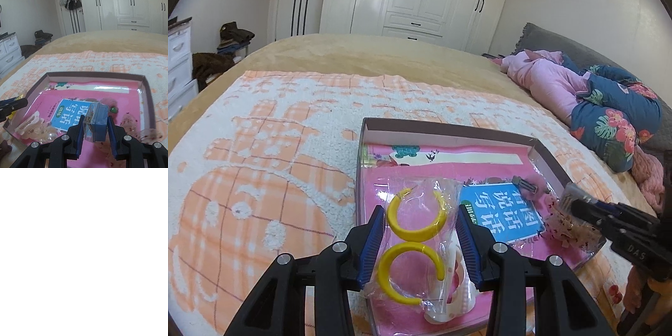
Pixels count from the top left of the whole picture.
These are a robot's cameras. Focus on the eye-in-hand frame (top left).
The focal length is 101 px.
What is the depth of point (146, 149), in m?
0.06
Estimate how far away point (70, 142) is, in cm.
7.1
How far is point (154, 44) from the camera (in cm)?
63.1
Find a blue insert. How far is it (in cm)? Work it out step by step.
Location: (97, 122)
Opposite edges: (83, 121), (107, 123)
Size in the image = √((107 − 83)² + (123 − 121)²) = 24 px
Physical size ≈ 2.5 cm
Depth = focal length × physical size ÷ size in the image = 101 × 2.5 ÷ 24 = 10.5 cm
